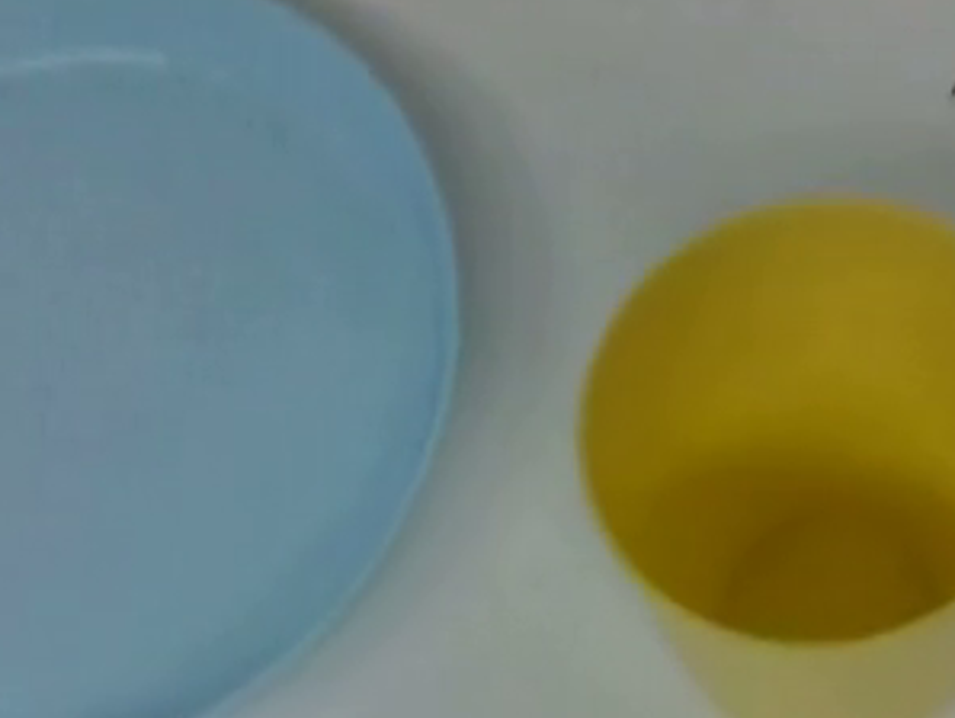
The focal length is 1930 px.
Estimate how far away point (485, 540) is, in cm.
40.8
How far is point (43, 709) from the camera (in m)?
0.404
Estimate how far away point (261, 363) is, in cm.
42.4
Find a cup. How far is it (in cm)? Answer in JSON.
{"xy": [822, 459], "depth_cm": 38.5}
